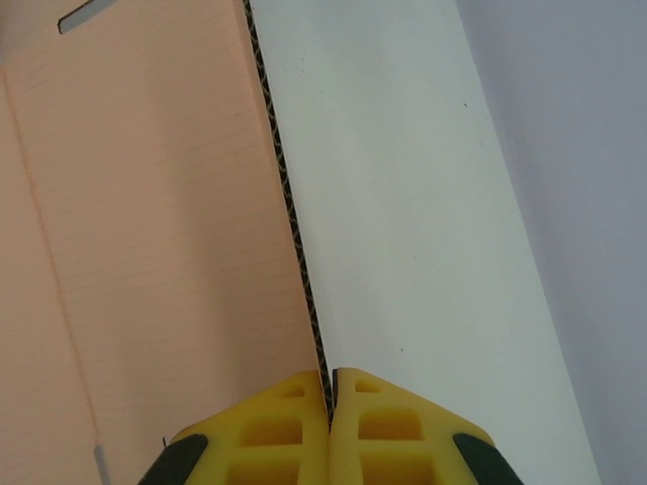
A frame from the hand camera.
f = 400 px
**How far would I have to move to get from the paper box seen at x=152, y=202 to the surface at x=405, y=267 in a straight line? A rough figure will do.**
About 22 cm

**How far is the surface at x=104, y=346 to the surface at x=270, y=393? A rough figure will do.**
About 6 cm

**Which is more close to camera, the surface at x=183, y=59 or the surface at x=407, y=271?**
The surface at x=183, y=59

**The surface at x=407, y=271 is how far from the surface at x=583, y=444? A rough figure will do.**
About 31 cm

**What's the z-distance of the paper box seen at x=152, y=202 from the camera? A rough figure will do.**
About 11 cm

